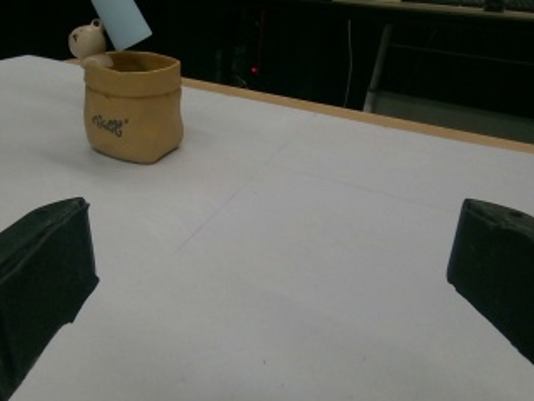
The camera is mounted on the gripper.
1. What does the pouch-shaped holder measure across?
About 3.0 inches
